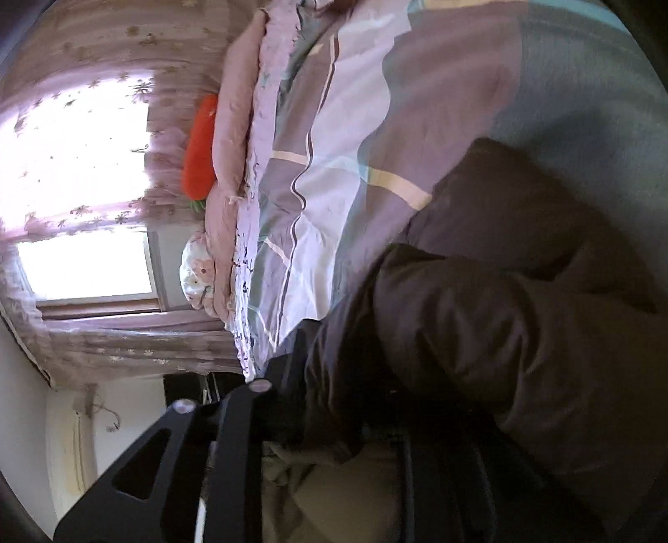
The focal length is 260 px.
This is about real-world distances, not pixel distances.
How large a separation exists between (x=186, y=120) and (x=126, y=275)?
108.0cm

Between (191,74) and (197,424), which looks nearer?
(197,424)

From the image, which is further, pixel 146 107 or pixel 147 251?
pixel 147 251

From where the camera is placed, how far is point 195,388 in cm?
182.9

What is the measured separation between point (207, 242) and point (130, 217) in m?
0.51

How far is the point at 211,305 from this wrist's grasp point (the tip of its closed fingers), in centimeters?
124.6

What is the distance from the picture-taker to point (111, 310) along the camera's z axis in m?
1.31

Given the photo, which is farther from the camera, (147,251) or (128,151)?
(147,251)

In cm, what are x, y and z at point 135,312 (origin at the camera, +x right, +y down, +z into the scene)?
(-135.8, 27.2, 139.7)

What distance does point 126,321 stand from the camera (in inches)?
51.64

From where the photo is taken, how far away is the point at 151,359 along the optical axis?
136.6 centimetres

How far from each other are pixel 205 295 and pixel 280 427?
1.23 meters

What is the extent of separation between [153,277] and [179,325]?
0.37 m

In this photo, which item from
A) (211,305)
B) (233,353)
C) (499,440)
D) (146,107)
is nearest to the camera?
(499,440)

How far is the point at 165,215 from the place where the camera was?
3.680 feet

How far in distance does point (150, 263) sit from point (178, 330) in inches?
18.94

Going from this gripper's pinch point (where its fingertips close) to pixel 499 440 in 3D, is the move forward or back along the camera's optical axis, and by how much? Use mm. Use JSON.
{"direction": "back", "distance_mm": 78}

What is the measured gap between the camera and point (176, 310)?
4.959 feet

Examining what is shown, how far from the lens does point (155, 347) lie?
4.592 ft

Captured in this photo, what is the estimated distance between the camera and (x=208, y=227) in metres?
1.08

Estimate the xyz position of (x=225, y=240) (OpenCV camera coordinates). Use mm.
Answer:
(-440, -137, 1011)

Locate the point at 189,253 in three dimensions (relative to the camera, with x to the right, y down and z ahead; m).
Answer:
(-0.647, -0.091, 1.059)

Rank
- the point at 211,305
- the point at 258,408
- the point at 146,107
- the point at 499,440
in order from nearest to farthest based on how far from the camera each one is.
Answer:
the point at 499,440, the point at 258,408, the point at 146,107, the point at 211,305

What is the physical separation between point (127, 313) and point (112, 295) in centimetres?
18.0

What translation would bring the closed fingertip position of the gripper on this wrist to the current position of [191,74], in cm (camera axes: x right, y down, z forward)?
(-63.0, -93.9, 64.2)

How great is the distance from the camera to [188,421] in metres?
0.06

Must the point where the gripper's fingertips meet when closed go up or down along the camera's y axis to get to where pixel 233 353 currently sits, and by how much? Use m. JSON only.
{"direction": "down", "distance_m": 0.526}
